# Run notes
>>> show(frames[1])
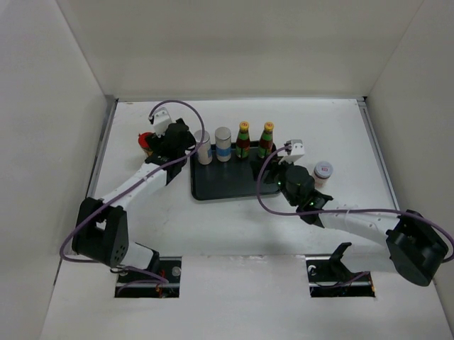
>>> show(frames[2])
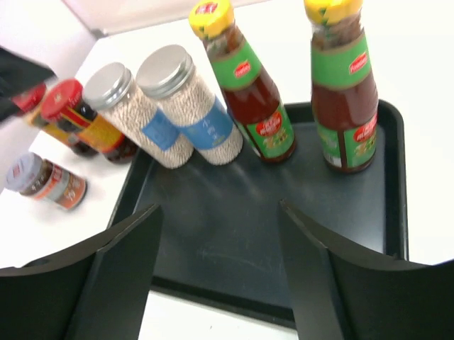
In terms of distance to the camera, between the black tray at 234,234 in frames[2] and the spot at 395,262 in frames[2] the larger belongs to the black tray at 234,234 in frames[2].
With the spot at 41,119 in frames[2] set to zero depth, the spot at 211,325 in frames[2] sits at -122 millimeters.
